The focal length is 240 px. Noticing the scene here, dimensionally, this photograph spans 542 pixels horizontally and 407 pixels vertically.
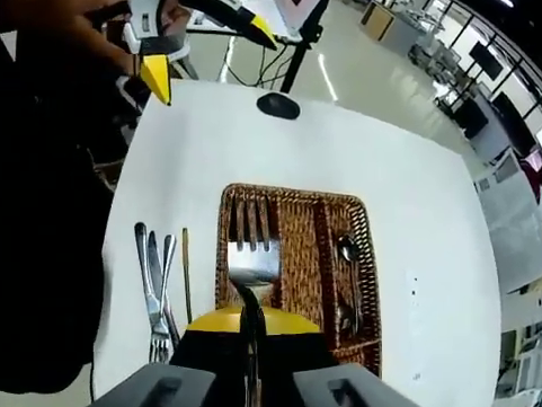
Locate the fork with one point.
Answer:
[254, 263]

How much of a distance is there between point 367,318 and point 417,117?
3.149 meters

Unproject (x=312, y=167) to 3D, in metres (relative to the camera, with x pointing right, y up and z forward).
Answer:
(0.088, 0.075, 0.490)

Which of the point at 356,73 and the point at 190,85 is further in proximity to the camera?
the point at 356,73

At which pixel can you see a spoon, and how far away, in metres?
(348,254), 0.407 metres

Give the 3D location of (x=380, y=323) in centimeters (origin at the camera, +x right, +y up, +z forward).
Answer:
(18.1, -19.0, 32.1)

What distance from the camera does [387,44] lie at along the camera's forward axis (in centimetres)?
353.1

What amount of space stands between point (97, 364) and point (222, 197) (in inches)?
12.75

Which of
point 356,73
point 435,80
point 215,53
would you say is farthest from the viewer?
point 435,80

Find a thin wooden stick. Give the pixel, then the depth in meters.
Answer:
(186, 276), 0.319 meters

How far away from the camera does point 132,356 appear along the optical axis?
23.8 cm

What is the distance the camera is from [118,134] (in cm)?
64.8

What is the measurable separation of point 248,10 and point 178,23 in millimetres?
91

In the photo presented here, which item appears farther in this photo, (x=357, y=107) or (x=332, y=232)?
(x=357, y=107)

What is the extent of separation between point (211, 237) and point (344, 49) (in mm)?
3625

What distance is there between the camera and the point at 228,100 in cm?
51.1

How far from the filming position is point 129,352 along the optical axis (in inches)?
9.43

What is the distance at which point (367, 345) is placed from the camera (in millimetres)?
325

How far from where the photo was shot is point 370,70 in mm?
2748

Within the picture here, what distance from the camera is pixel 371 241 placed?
385 millimetres
